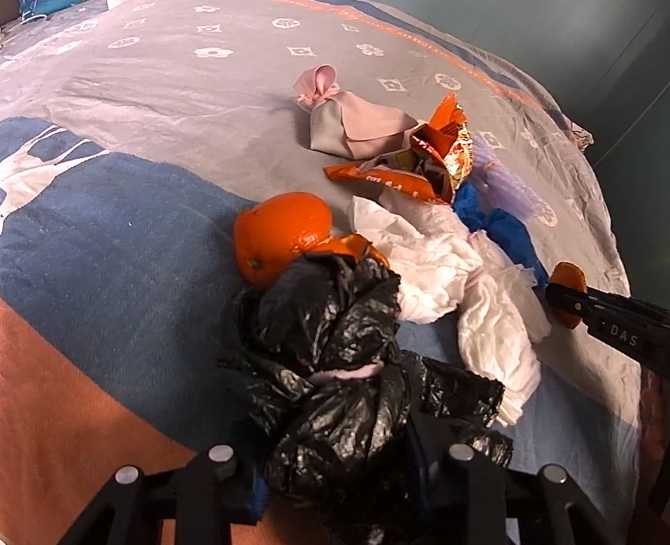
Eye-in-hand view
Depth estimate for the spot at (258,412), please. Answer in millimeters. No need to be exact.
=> 80 millimetres
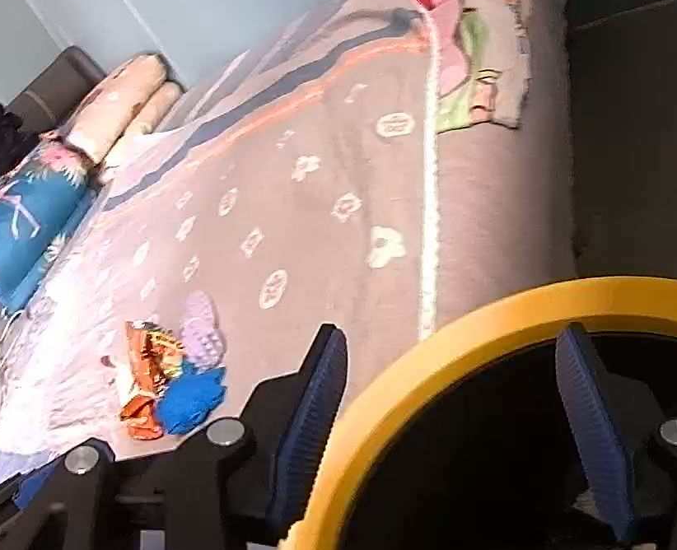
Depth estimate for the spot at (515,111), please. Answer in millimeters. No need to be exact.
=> 506 millimetres
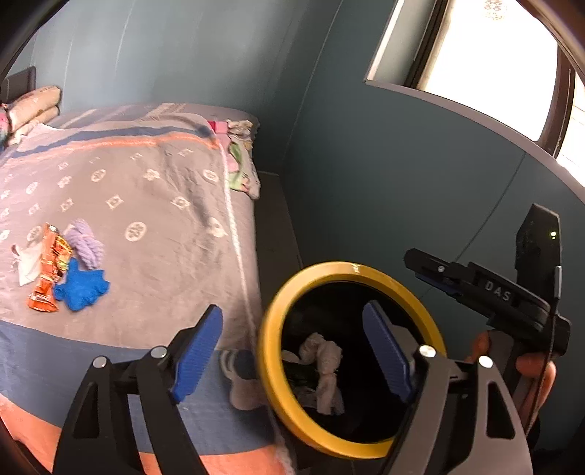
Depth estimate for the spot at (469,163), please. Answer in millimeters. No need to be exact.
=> 317 millimetres
